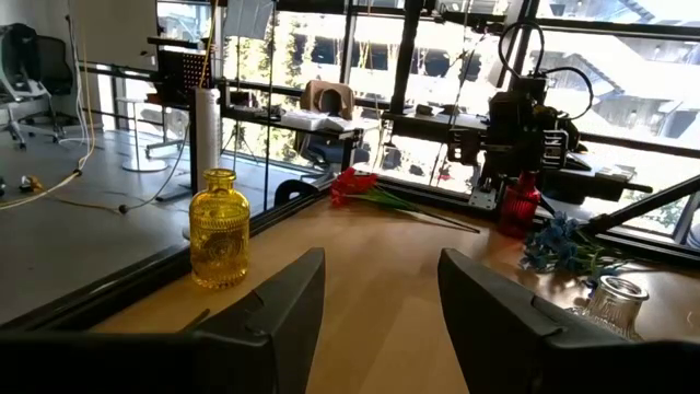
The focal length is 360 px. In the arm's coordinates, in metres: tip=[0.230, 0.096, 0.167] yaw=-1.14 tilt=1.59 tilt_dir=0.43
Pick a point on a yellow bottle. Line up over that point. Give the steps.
Yellow bottle: pixel (219, 230)
Going straight down, the gripper lands: below the picture
Offset right in the picture ~ -0.138 m
Offset up in the picture ~ 0.241 m
Picture right, in the arm's axes = (cos(yaw), sin(yaw)) = (cos(-1.14), sin(-1.14)) = (0.418, -0.909)
Picture up, in the arm's axes = (-sin(yaw), cos(yaw)) = (0.909, 0.418)
Move = offset right * picture right + offset up * picture up = -0.138 * (0.418, -0.909) + 0.241 * (0.909, 0.418) = (0.161, 0.226) m
New position = tip + move = (0.230, 0.096) + (0.161, 0.226) = (0.391, 0.322) m
Distance to move = sqrt(0.161**2 + 0.226**2) = 0.277 m
Lined up already (within 0.02 m)? 0.277 >= 0.02, so no
